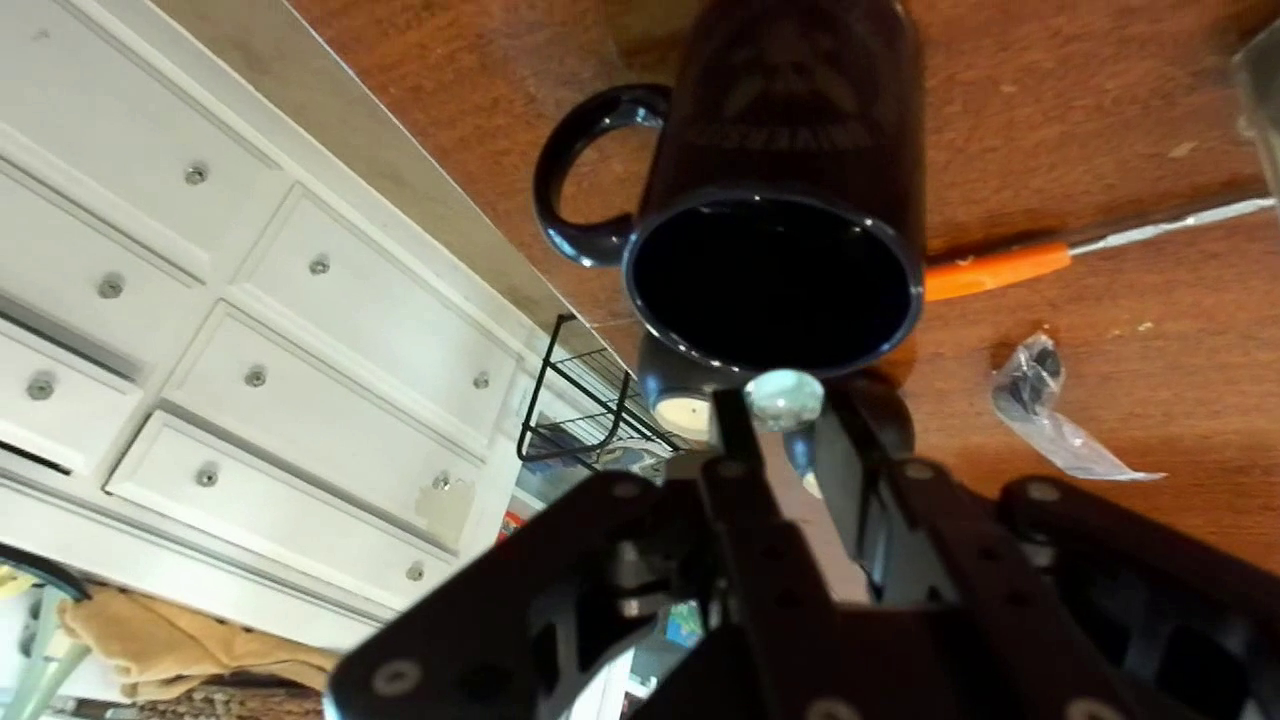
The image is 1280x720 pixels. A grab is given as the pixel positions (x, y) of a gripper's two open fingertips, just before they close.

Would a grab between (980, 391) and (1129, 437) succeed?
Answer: Yes

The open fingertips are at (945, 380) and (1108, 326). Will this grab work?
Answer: No

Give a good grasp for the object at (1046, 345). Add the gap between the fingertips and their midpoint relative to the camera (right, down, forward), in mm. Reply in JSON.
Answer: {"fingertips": [[992, 433], [1111, 376]], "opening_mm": 70, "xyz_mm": [190, 21, 346]}

